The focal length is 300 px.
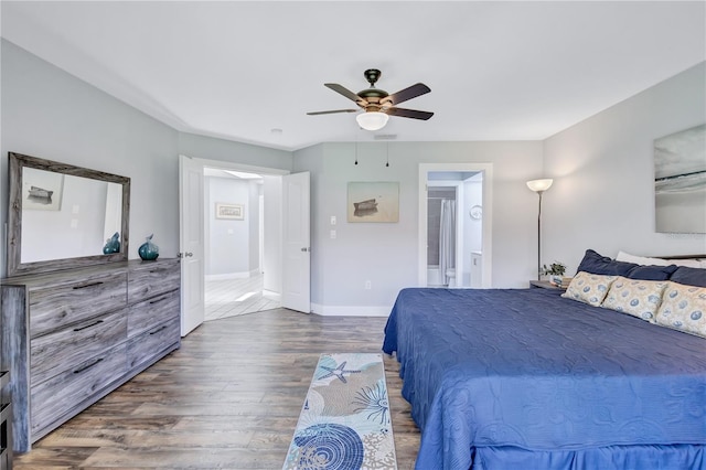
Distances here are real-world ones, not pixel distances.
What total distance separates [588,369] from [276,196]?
17.5ft

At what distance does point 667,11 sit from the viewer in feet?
5.70

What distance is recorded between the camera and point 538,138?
13.8 ft

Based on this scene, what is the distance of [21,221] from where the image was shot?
2043 mm

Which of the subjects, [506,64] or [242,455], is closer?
[242,455]

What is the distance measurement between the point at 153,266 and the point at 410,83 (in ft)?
9.30

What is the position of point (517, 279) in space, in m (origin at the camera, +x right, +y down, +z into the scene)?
(2.37, 0.64, 4.36)

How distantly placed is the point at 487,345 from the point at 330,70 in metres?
2.23

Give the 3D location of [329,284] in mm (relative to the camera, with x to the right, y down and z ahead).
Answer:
(-353, 731, 4516)

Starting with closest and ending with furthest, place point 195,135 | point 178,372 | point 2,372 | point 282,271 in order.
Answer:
1. point 2,372
2. point 178,372
3. point 195,135
4. point 282,271

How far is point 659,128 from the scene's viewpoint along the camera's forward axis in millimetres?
2604

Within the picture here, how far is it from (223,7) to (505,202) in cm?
403

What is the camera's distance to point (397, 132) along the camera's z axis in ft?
13.1

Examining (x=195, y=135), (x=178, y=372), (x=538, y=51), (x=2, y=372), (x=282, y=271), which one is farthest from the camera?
(x=282, y=271)

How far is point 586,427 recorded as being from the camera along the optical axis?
1.32 m

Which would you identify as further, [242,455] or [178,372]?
[178,372]

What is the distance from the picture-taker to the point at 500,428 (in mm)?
1304

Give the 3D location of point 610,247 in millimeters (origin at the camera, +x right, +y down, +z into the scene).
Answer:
(2627, 129, 3094)

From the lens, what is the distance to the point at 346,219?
14.8 feet

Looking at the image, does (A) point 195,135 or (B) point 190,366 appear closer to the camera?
(B) point 190,366

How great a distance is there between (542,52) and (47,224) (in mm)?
3789

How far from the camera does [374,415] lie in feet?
6.79

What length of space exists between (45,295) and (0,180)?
2.86 ft
